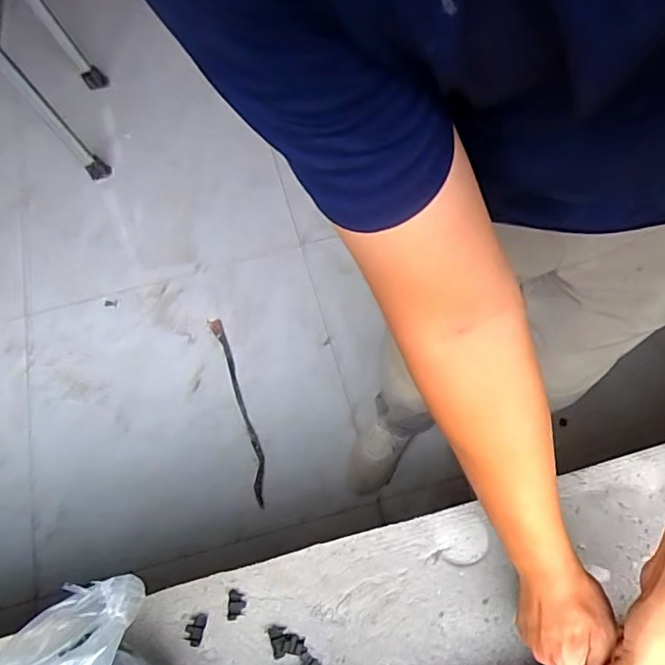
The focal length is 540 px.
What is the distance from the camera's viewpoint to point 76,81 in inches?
80.69

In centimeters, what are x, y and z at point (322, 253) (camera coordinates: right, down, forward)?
(-2.5, -20.7, 162.5)

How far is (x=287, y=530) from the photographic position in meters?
1.161

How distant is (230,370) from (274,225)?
1.666 ft

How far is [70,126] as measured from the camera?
5.960ft

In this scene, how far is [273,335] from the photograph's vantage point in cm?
149.2

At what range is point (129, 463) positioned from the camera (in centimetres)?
135.3

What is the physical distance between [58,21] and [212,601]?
2048 millimetres

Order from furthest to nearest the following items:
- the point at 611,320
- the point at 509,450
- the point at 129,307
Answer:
the point at 129,307
the point at 611,320
the point at 509,450

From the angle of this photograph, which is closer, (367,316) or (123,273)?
(367,316)

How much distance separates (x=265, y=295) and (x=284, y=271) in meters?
0.098

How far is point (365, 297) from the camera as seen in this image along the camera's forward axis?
1.518 m

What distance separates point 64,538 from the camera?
4.081ft

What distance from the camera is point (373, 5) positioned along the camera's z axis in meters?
0.226

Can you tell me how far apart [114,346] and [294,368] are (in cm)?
50.8

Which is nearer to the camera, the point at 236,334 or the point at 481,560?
the point at 481,560

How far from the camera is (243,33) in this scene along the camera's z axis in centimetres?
25.0

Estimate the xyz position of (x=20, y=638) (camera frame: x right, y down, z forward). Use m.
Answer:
(-0.278, 0.274, 0.450)

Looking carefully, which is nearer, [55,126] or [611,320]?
[611,320]

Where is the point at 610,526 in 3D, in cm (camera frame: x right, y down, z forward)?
(31.6, 22.1, 55.9)

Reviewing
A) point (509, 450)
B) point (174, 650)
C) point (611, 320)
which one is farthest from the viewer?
point (611, 320)

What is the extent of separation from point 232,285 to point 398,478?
74.3 centimetres

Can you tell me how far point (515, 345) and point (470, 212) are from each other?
109mm
